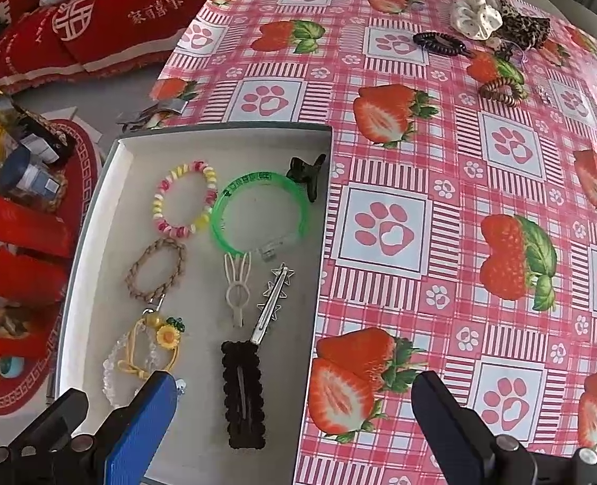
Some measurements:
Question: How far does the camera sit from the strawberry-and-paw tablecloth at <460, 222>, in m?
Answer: ~0.249 meters

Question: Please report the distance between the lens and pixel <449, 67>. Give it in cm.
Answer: ~30.9 centimeters

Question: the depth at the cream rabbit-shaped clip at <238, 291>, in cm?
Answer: ~24.1 centimeters

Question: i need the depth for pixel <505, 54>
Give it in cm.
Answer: ~31.4 centimeters

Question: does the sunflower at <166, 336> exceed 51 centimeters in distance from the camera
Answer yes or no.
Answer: no

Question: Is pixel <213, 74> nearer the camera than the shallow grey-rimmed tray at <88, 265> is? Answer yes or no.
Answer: no

